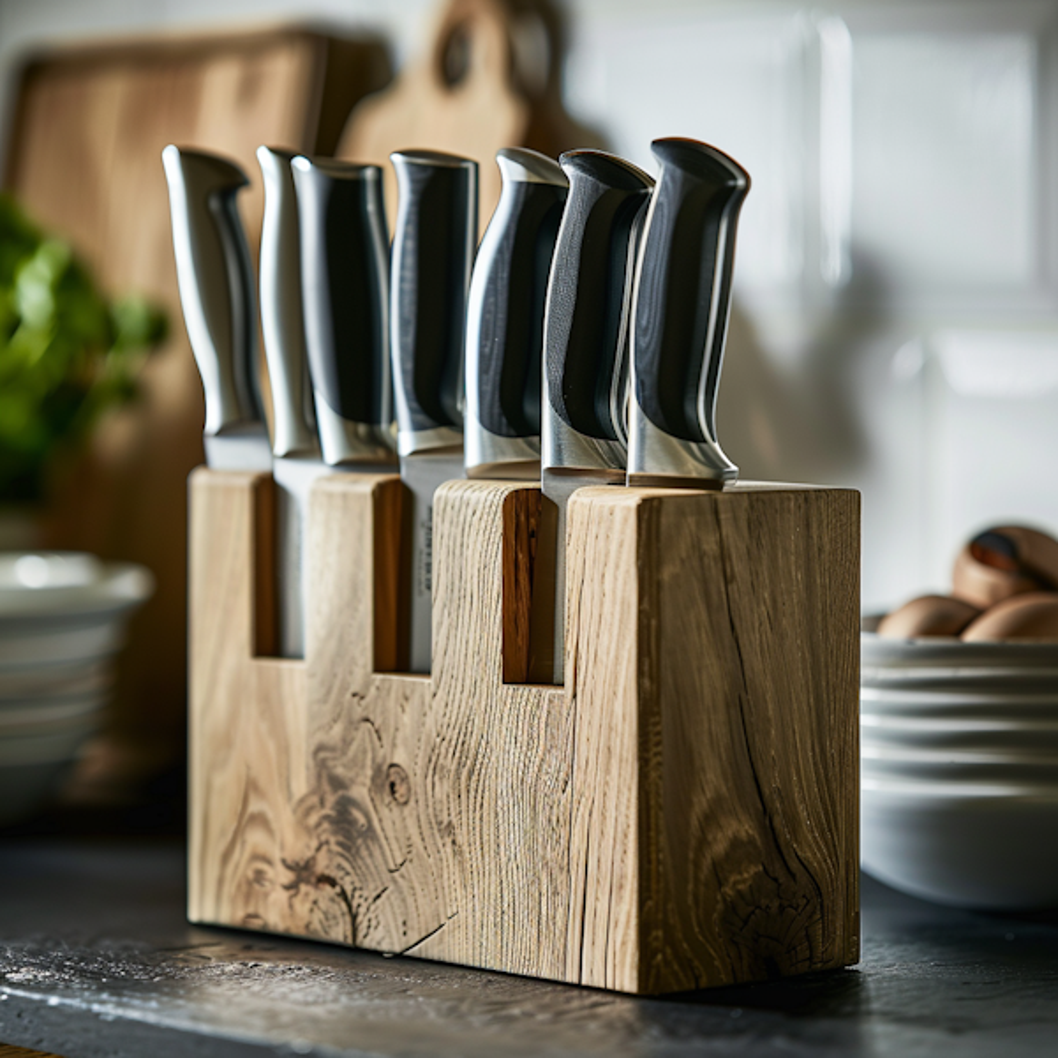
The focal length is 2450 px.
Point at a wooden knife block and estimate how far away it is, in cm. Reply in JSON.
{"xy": [522, 771], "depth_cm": 90.1}
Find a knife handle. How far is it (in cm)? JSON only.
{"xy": [685, 312], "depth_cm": 86.8}
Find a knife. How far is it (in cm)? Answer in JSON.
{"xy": [584, 367], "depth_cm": 88.8}
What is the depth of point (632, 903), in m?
0.865
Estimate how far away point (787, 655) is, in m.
0.900
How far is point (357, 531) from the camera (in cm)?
94.6
